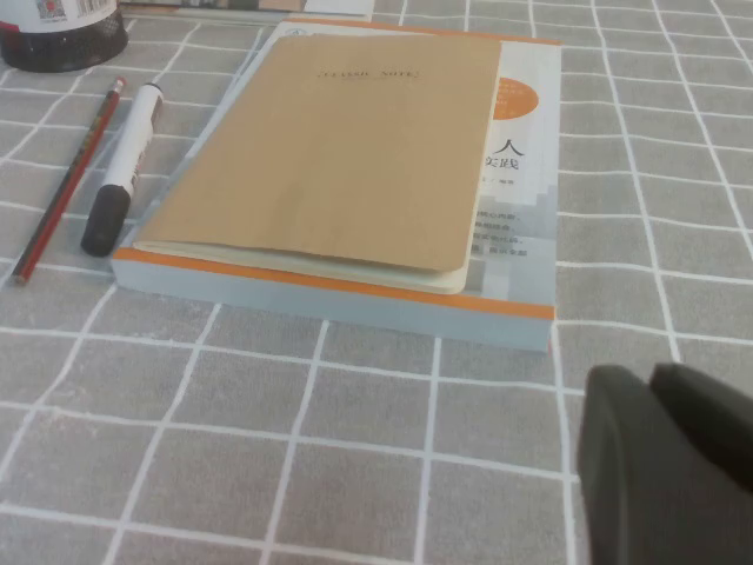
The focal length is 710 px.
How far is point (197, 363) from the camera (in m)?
0.284
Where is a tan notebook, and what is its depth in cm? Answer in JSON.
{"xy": [344, 159], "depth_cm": 34.4}
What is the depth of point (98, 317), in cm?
30.2
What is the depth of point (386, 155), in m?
0.346
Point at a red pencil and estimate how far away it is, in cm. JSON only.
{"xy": [25, 267], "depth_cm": 31.6}
